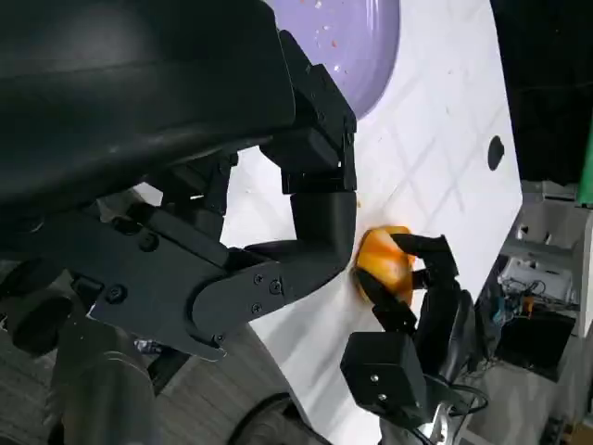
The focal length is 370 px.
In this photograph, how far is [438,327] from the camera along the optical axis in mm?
308

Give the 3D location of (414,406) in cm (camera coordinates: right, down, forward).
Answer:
(8.1, 13.1, 25.9)

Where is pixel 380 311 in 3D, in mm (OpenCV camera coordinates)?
(80, 89, 373)

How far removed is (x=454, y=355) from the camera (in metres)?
0.29

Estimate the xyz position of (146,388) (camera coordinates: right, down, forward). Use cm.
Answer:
(-17.9, 19.2, 41.9)

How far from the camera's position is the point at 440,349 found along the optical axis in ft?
0.97

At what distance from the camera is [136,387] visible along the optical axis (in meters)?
0.41

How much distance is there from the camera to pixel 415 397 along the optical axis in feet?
0.83

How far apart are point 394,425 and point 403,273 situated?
143 millimetres

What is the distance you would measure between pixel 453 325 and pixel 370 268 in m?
0.10

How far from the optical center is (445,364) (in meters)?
0.29

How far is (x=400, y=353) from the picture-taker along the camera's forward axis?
0.800 ft

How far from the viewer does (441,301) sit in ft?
1.05

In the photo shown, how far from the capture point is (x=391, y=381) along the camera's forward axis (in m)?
0.25
